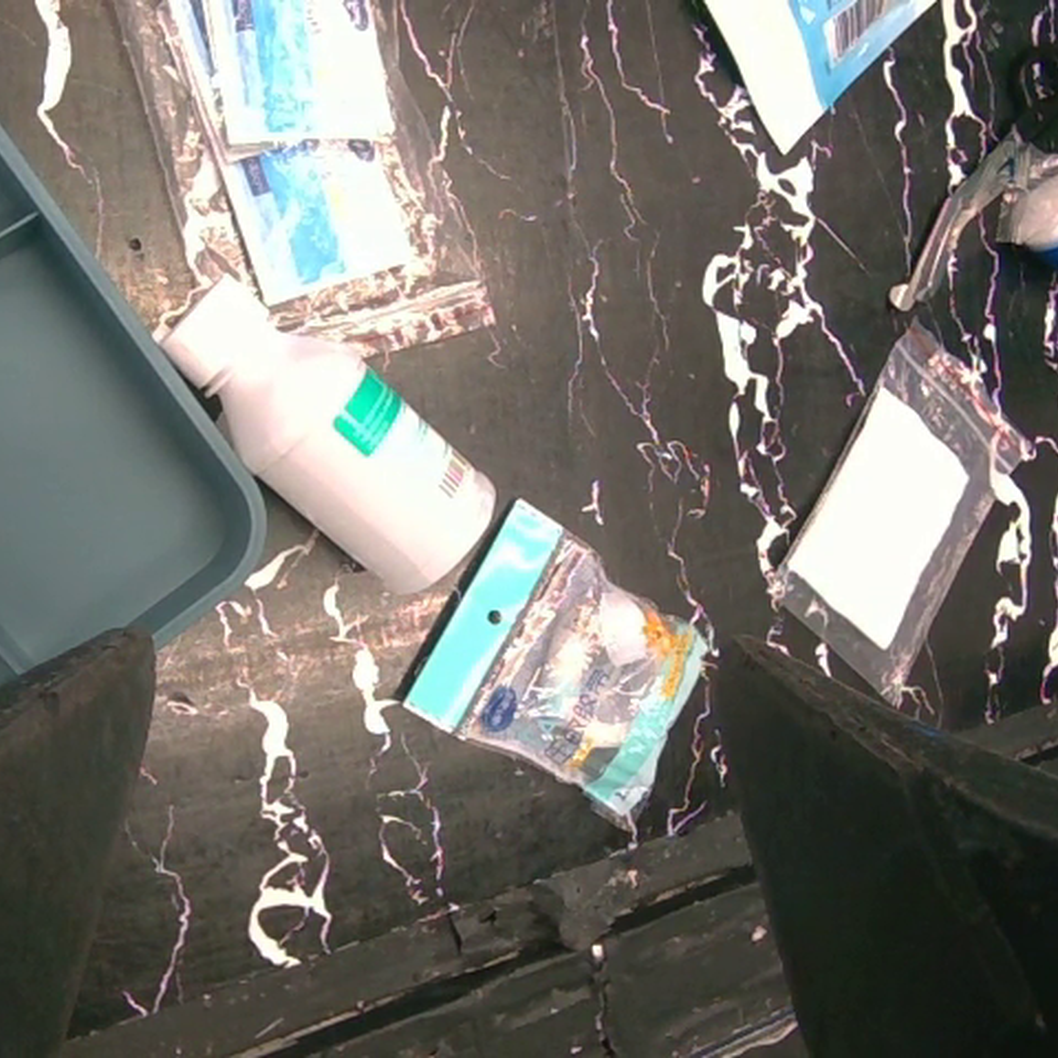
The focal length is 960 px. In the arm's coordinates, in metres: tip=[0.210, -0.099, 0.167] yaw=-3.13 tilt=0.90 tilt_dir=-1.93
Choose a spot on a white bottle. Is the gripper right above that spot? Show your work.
White bottle: pixel (329, 435)
Where the gripper would land: (244, 577)
Gap right in the image ≈ 0.018 m
Gap up in the image ≈ 0.039 m
Image right, in the arm's axes = (cos(yaw), sin(yaw)) = (cos(-3.13), sin(-3.13)) = (-1.000, -0.012)
Image up, in the arm's axes = (-sin(yaw), cos(yaw)) = (0.012, -1.000)
Move = gap right * image right + gap up * image up = 0.018 * (-1.000, -0.012) + 0.039 * (0.012, -1.000) = (-0.018, -0.039) m
Target = tip + move = (0.210, -0.099) + (-0.018, -0.039) = (0.192, -0.138) m
Length of the move = sqrt((-0.018)^2 + (-0.039)^2) = 0.043 m
Lined up (within 0.02 m)? 0.043 >= 0.02, so no
